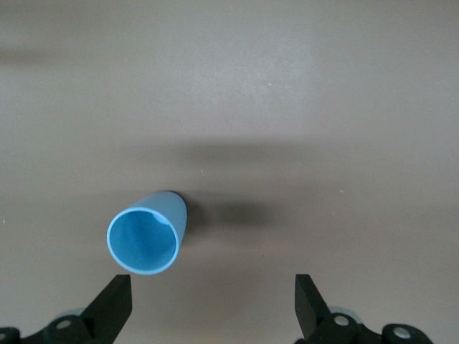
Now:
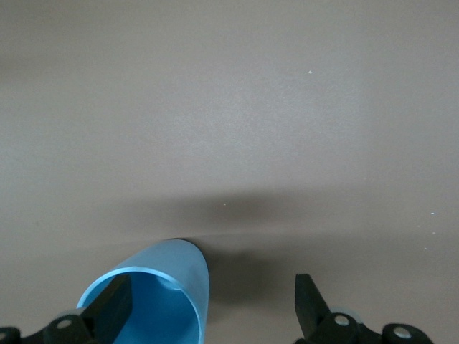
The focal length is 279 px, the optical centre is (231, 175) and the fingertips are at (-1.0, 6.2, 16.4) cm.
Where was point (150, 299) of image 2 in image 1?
[149, 226]
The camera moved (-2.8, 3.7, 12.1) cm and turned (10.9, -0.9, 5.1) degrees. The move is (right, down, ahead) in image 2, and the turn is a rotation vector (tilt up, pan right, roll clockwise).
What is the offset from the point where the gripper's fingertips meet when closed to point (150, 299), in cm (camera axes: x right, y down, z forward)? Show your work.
Same point in image 1: (149, 226)
Lens distortion: small, but the parallax is too slight for a reliable depth
Depth ≈ 24.0 cm
Right of the camera ≈ -7.0 cm
Down from the camera ≈ 10.9 cm
From the fingertips = (right, down, depth) − fingertips = (-7.0, 10.9, 24.0) − (-1.0, 6.2, 16.4) = (-6.0, 4.7, 7.6) cm
Between the fingers? no
